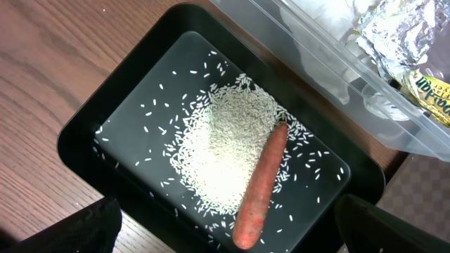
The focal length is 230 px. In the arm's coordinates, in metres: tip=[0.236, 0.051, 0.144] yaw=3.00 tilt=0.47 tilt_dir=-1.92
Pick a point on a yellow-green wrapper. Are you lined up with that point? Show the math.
Yellow-green wrapper: at (432, 87)
Where the gripper would land: (211, 159)
Gap right in the picture ≈ 0.200 m
Gap up in the picture ≈ 0.073 m
Picture right, in the arm's axes = (cos(yaw), sin(yaw)) = (cos(3.00), sin(3.00)) = (-0.990, 0.141)
Picture up, in the arm's axes = (-sin(yaw), cos(yaw)) = (-0.141, -0.990)
Move = gap right × picture right + gap up × picture up = 0.200 × (-0.990, 0.141) + 0.073 × (-0.141, -0.990) = (-0.208, -0.044) m
Goal = tip + move = (0.236, 0.051) + (-0.208, -0.044) = (0.028, 0.007) m
Distance to move = √((-0.208)² + (-0.044)²) = 0.213 m
Lined up (within 0.02 m)? 0.213 ≥ 0.02, so no
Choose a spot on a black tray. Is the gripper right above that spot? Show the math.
Black tray: at (141, 84)
Where the gripper would land: (211, 159)
Gap right in the picture ≈ -0.073 m
Gap up in the picture ≈ 0.079 m
Picture right, in the arm's axes = (cos(yaw), sin(yaw)) = (cos(3.00), sin(3.00)) = (-0.990, 0.141)
Picture up, in the arm's axes = (-sin(yaw), cos(yaw)) = (-0.141, -0.990)
Move = gap right × picture right + gap up × picture up = -0.073 × (-0.990, 0.141) + 0.079 × (-0.141, -0.990) = (0.061, -0.089) m
Goal = tip + move = (0.236, 0.051) + (0.061, -0.089) = (0.297, -0.038) m
Distance to move = √(0.061² + (-0.089)²) = 0.108 m
Lined up (within 0.02 m)? 0.108 ≥ 0.02, so no
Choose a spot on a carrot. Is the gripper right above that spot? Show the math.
Carrot: at (261, 184)
Where the gripper would land: (211, 159)
Gap right in the picture ≈ 0.049 m
Gap up in the picture ≈ -0.021 m
Picture right, in the arm's axes = (cos(yaw), sin(yaw)) = (cos(3.00), sin(3.00)) = (-0.990, 0.141)
Picture up, in the arm's axes = (-sin(yaw), cos(yaw)) = (-0.141, -0.990)
Move = gap right × picture right + gap up × picture up = 0.049 × (-0.990, 0.141) + (-0.021) × (-0.141, -0.990) = (-0.046, 0.028) m
Goal = tip + move = (0.236, 0.051) + (-0.046, 0.028) = (0.190, 0.079) m
Distance to move = √((-0.046)² + 0.028²) = 0.054 m
Lined up (within 0.02 m)? 0.054 ≥ 0.02, so no
